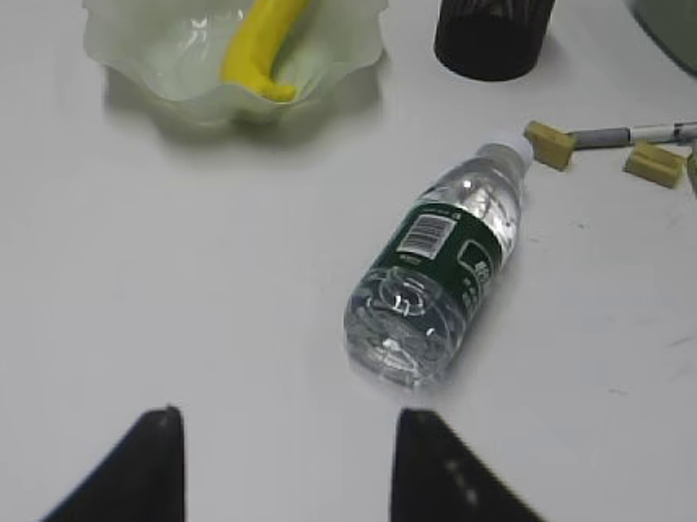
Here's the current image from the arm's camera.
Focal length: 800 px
If a hand at the photo's centre retreats from the tan rectangular eraser at (552, 147), does it go right or left?
left
If this shot were printed on clear film and looked at from the front, would the bottle at (422, 290) appear on the left or right of the tan rectangular eraser at (552, 147)?
left
